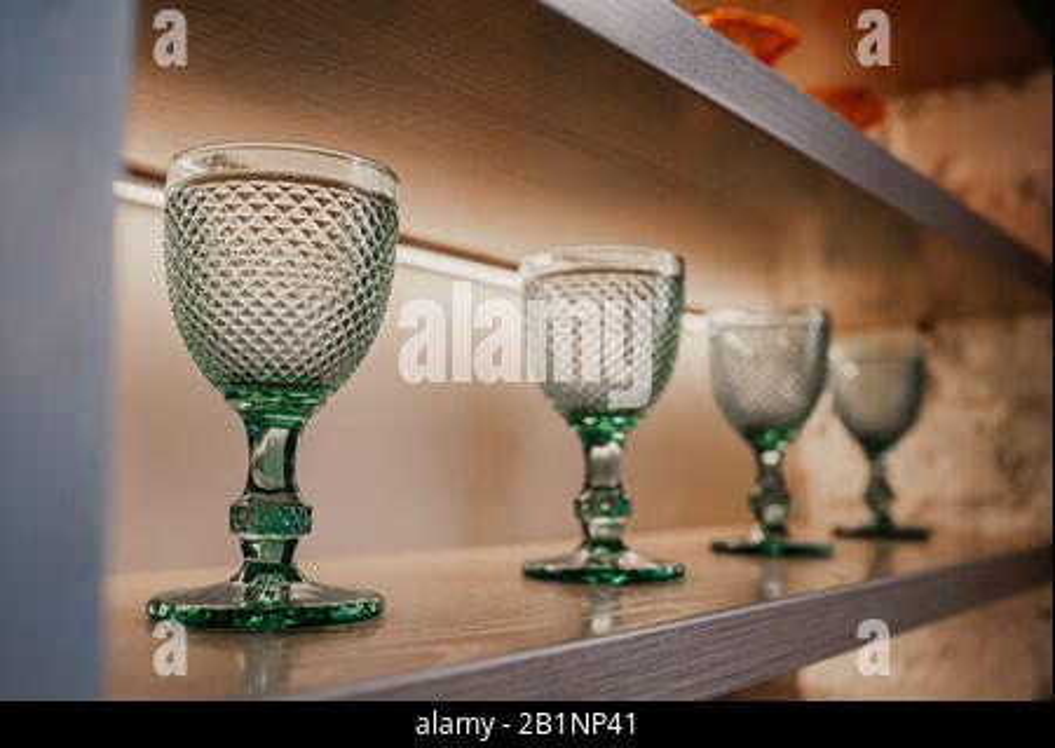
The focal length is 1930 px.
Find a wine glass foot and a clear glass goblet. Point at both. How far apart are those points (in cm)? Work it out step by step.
Wine glass foot: at (266, 606), depth ≈ 69.8 cm
Clear glass goblet: at (275, 341), depth ≈ 71.0 cm
Gap across the image ≈ 9.6 cm
Depth gap = 71.0 - 69.8 = 1.2 cm
Distance = √(gap across the image² + depth gap²) = √(9.6² + 1.2²) = 9.7 cm
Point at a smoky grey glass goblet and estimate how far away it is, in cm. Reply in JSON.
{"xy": [603, 383], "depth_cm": 89.5}
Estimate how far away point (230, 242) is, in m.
0.70
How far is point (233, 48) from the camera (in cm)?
75.1
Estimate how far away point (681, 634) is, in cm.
74.1
